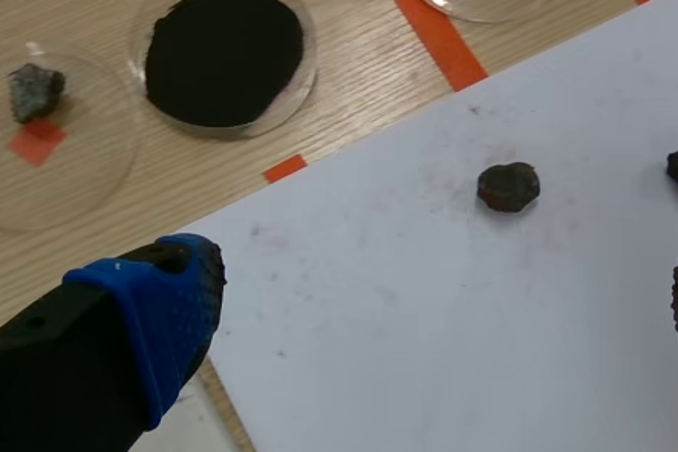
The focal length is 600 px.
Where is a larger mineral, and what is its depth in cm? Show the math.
Pixel: (34, 88)
Endpoints: (35, 65), (40, 117)
Span in pixels = √((40 - 35)² + (117 - 65)²) = 52 px
Actual span ≈ 2.3 cm
Depth = focal length × actual span / span in pixels = 600 × 2.3 / 52 = 26.5 cm
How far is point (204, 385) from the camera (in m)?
0.250
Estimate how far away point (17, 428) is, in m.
0.071
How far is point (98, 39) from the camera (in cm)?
29.3
